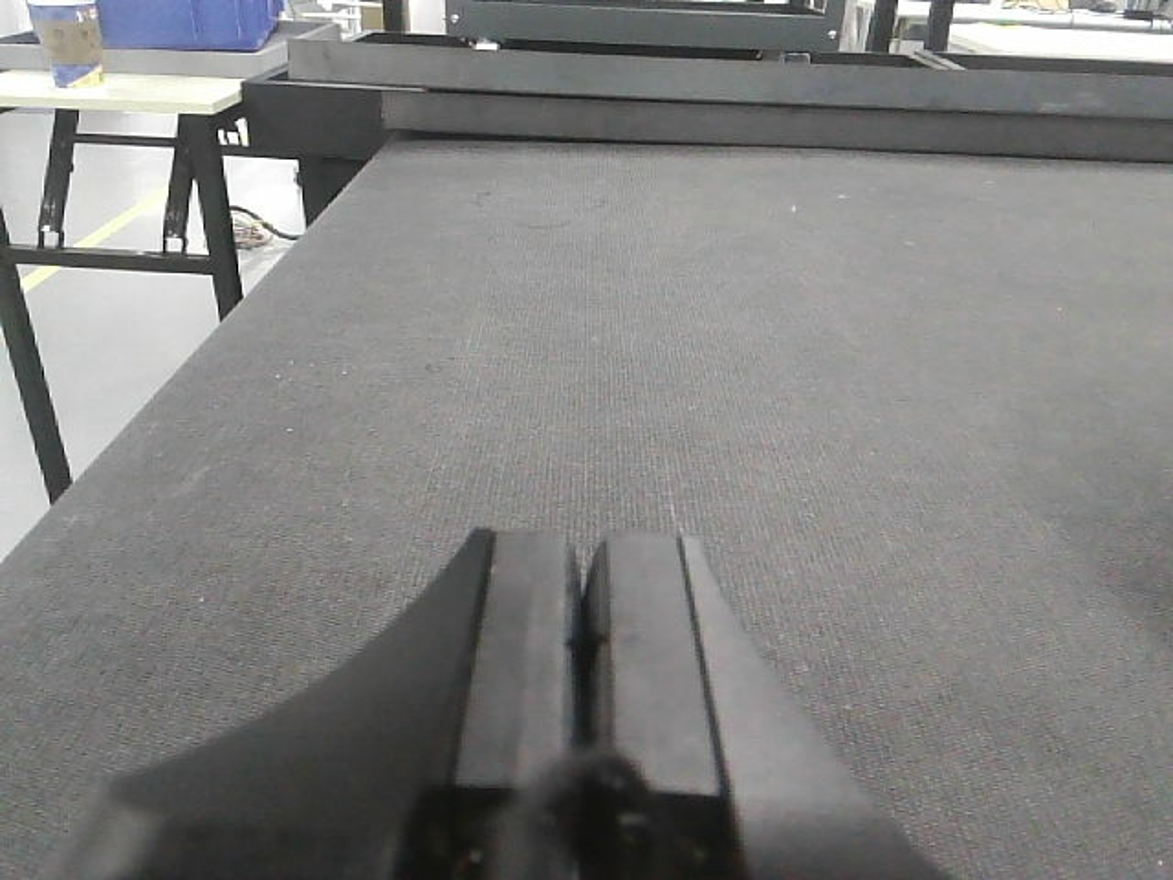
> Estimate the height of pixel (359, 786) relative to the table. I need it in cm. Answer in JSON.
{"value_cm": 14.8}
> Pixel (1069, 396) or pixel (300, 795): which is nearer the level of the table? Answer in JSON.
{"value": "pixel (1069, 396)"}
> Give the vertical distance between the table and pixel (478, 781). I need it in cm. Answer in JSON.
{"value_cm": 14.4}
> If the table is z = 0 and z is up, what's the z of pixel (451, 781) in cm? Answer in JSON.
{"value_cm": 14.4}
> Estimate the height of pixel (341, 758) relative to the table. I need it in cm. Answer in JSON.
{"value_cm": 14.6}
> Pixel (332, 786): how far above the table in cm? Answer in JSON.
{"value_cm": 14.8}
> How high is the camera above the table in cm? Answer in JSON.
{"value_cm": 20.2}
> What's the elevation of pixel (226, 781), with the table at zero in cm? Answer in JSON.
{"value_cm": 14.8}
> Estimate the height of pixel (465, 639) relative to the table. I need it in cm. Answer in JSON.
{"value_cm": 14.0}
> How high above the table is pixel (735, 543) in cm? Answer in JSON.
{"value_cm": 0.0}
